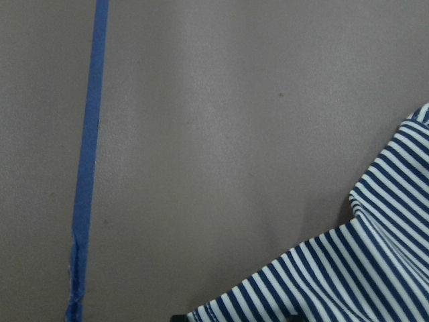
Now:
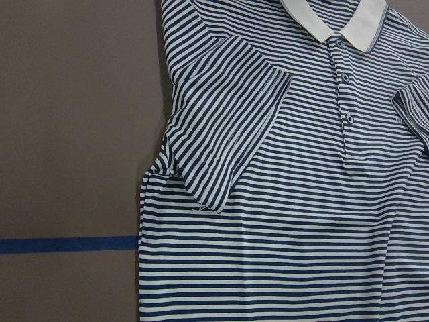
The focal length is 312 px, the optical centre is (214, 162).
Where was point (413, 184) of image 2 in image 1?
out of view
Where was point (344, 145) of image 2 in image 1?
out of view
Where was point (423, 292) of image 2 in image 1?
out of view
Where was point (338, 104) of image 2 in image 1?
out of view
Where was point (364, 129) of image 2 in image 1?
out of view
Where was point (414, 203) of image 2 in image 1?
out of view
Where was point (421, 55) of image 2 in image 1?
out of view
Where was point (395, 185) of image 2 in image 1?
out of view
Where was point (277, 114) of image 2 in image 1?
out of view
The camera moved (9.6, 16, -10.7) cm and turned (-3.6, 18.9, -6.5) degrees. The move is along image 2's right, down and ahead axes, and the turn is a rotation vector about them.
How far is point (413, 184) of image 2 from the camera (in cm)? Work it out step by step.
Same point in image 1: out of view, so can't triangulate
Estimated depth ≈ 36.0 cm
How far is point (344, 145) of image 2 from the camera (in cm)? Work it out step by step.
Same point in image 1: out of view, so can't triangulate
Estimated depth ≈ 34.0 cm
